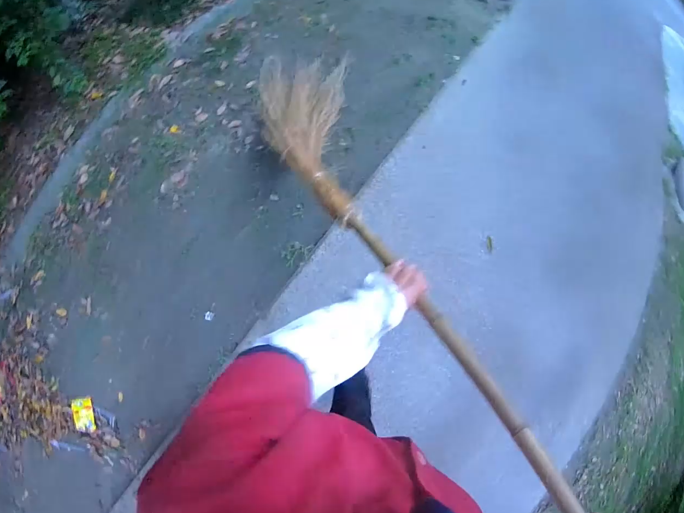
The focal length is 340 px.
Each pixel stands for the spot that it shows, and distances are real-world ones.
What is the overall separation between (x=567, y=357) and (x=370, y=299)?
1853mm

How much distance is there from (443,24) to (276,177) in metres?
1.539

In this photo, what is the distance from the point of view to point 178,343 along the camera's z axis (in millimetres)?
1241

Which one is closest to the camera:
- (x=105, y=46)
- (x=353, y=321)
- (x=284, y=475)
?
(x=284, y=475)

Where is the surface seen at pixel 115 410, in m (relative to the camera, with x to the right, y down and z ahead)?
(-1.021, 0.698, 1.161)

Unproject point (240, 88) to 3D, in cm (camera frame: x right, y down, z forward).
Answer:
(-43.7, -77.1, 134.5)

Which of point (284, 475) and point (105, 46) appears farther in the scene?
point (105, 46)

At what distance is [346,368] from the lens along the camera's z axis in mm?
440

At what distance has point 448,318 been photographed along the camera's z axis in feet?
4.355

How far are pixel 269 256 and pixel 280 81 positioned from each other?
0.758 meters

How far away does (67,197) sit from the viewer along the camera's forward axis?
3.695 feet

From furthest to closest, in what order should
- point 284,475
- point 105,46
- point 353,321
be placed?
1. point 105,46
2. point 353,321
3. point 284,475

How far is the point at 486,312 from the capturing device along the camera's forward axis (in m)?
1.392

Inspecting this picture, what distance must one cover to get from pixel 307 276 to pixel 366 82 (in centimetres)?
96.4

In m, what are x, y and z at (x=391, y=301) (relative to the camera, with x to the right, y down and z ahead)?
(0.075, 0.067, 0.507)

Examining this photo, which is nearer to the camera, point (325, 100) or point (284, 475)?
point (284, 475)

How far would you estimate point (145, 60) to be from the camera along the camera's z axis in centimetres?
121.7

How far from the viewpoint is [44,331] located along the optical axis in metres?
1.088

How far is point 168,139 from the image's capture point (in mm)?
1249

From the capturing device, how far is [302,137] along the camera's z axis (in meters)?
1.088

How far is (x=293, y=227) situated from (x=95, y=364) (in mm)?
1093

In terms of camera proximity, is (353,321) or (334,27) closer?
(353,321)

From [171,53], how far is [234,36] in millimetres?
327
